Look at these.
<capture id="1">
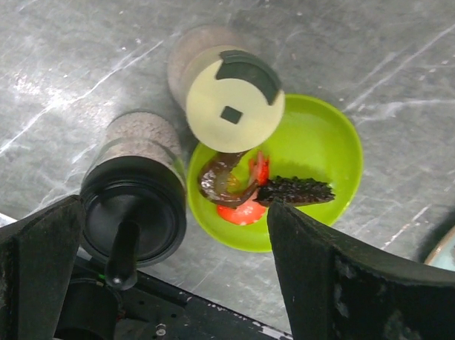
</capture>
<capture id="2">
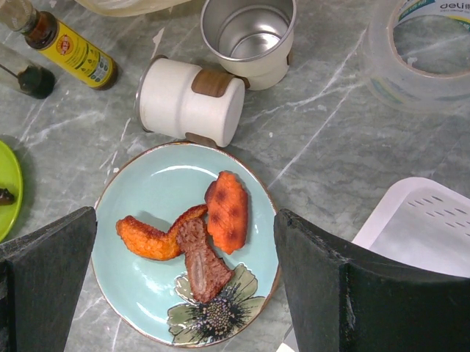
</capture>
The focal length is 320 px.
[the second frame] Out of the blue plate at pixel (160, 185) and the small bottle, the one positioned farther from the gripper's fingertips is the small bottle.
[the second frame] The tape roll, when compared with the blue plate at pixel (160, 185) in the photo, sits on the right.
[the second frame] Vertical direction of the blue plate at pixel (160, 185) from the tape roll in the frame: down
